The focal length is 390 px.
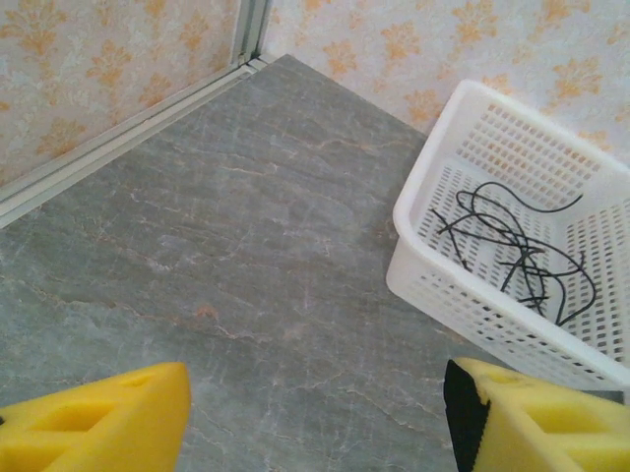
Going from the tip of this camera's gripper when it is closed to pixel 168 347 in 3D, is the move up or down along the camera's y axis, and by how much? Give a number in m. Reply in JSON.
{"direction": "down", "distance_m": 0.049}

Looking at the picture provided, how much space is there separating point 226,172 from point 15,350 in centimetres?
24.1

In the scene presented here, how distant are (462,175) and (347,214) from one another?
0.21 m

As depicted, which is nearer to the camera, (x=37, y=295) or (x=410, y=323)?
(x=37, y=295)

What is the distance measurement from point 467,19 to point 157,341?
0.51 m

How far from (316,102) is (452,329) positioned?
355 millimetres

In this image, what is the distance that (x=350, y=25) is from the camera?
1.790 ft

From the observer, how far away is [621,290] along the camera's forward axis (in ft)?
1.27

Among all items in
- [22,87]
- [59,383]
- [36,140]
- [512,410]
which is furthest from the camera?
[36,140]

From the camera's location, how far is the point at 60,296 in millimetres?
289

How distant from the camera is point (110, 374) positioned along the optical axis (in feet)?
0.88

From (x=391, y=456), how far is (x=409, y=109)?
470 millimetres

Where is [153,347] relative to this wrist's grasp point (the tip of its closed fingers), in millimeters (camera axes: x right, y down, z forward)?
(-119, 48, 195)

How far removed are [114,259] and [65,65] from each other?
0.20 m

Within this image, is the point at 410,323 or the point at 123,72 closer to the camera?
the point at 410,323

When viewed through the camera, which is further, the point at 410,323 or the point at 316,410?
the point at 410,323

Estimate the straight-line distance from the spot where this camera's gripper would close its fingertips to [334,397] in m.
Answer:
0.23

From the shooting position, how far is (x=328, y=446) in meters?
0.28

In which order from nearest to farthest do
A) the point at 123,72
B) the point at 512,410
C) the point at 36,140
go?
the point at 512,410 → the point at 36,140 → the point at 123,72

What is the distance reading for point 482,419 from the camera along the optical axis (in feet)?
0.24

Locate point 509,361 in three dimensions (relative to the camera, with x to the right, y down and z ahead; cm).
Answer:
(18.7, 11.7, 36.0)

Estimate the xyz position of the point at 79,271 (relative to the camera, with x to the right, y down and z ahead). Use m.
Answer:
(-0.183, 0.028, 0.305)

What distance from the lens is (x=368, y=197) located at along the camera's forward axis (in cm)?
46.3

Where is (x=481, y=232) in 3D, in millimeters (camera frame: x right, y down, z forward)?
(212, -5, 477)

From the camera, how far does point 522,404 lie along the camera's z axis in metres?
0.07

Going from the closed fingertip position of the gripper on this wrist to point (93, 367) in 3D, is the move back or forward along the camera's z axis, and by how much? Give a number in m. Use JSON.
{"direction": "forward", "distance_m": 0.174}

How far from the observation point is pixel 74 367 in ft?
0.87
